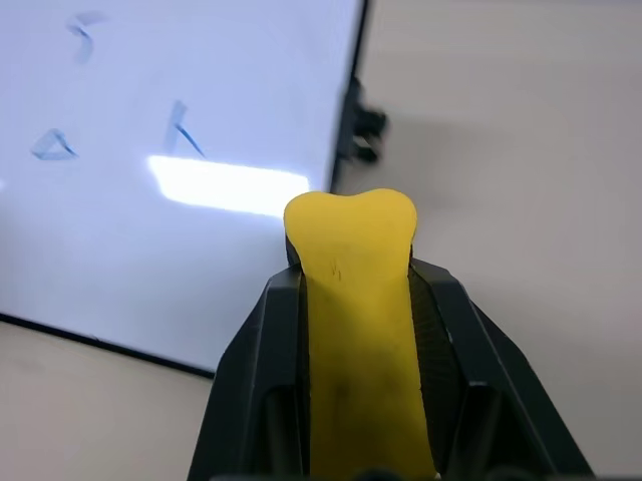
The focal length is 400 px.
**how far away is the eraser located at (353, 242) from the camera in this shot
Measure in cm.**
Roughly 9.5 cm from the viewpoint.

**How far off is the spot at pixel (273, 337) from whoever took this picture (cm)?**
Roughly 6.7 cm.

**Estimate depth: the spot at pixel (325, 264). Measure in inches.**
It's roughly 3.7 in from the lens.

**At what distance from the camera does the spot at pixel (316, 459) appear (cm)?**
7.9 cm, roughly.

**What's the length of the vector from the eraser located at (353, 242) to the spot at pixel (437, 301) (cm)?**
I get 2.7 cm.

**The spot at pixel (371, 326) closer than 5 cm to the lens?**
no

